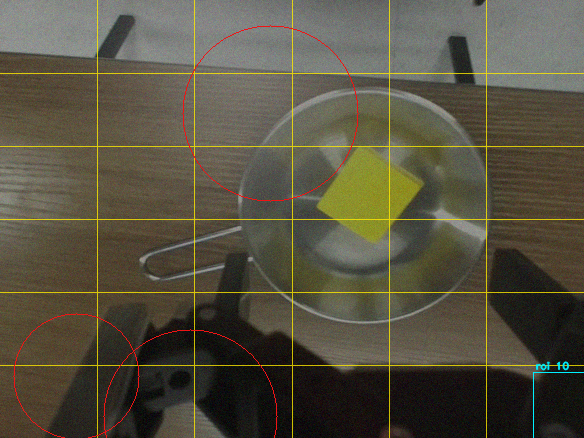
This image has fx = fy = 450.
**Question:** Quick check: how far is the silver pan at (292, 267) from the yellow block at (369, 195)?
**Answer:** 0.069 m

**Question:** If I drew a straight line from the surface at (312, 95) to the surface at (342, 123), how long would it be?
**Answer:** 0.023 m

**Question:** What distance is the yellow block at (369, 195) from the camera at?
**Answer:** 0.239 m

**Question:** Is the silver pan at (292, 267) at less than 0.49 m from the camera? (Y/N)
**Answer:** Y

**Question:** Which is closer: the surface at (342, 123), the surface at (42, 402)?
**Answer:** The surface at (342, 123)

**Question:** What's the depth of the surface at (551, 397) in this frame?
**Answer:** 0.076 m

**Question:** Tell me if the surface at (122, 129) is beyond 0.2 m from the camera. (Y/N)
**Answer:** Y

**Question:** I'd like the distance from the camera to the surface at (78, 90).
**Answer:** 0.263 m

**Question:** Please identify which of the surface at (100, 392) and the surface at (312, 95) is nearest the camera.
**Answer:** The surface at (100, 392)

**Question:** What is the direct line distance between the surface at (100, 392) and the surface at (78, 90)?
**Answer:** 0.225 m

